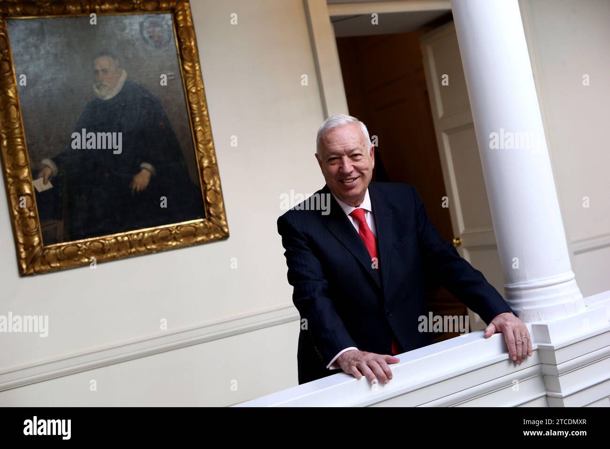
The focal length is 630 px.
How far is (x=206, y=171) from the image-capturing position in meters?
4.23

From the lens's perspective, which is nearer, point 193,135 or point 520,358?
point 520,358

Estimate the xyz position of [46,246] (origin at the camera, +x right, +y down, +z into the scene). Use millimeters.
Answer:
(-1559, 132, 3814)

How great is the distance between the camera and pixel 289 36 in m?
4.61

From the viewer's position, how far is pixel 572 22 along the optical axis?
5797mm

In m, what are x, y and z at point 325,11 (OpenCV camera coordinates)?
(0.15, -1.57, 4.65)

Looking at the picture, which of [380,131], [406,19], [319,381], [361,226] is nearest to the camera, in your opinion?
[319,381]

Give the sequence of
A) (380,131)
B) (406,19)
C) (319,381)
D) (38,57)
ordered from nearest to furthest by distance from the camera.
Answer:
(319,381) < (38,57) < (406,19) < (380,131)

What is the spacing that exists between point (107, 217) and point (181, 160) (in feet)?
2.00

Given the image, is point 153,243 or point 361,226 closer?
point 361,226

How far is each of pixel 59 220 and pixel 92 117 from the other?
26.9 inches

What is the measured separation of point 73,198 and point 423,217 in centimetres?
231

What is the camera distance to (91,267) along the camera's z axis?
154 inches

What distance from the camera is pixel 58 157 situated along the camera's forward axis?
390cm

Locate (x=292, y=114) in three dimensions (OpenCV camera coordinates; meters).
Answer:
(-0.09, -0.79, 4.55)

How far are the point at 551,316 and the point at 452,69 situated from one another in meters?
3.44

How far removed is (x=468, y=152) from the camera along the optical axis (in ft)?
17.8

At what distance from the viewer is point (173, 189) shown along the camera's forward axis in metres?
4.17

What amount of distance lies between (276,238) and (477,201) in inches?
77.4

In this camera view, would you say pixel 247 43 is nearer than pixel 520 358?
No

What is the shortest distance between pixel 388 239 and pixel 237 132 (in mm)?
2154

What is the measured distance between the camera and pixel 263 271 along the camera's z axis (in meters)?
4.36

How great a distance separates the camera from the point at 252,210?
4371mm
